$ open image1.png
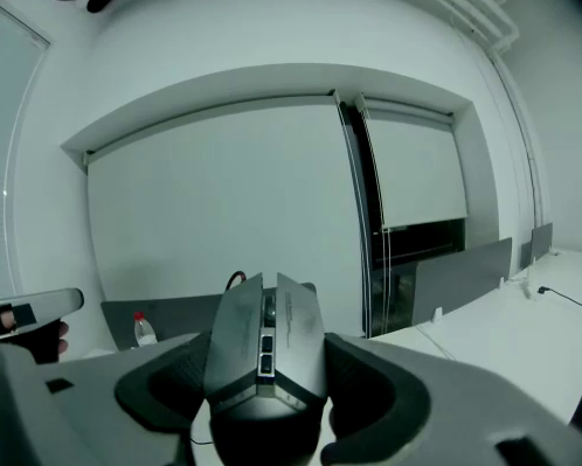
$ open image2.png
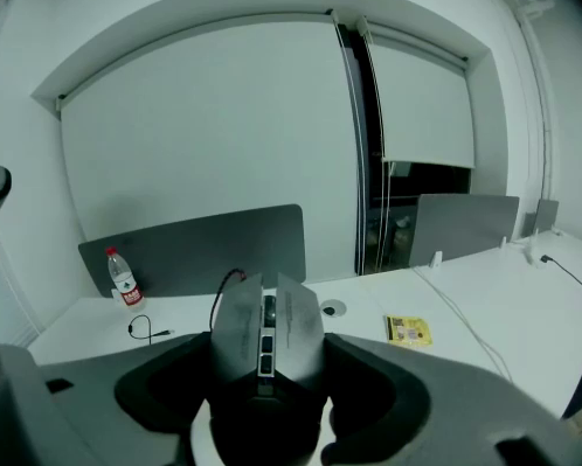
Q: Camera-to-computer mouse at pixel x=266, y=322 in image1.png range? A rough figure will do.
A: Roughly 10 centimeters from the viewpoint.
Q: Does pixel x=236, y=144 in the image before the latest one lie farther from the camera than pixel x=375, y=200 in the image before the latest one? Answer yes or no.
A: No.
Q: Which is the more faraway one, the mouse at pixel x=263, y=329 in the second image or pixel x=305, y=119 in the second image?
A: My answer is pixel x=305, y=119 in the second image.
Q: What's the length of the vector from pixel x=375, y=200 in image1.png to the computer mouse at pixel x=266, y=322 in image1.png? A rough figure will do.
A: About 79 centimeters.
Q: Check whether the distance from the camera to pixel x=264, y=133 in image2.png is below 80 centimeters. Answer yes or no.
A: Yes.
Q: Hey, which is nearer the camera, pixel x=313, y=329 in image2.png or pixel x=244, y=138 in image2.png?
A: Pixel x=313, y=329 in image2.png is closer.
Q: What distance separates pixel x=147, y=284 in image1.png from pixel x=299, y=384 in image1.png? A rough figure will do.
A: ~82 centimeters
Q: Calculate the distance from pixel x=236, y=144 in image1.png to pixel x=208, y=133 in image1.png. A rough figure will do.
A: About 13 centimeters apart.
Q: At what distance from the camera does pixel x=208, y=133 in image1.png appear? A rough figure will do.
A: About 62 centimeters from the camera.
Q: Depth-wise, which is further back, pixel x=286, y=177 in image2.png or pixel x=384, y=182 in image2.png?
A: The more distant is pixel x=384, y=182 in image2.png.
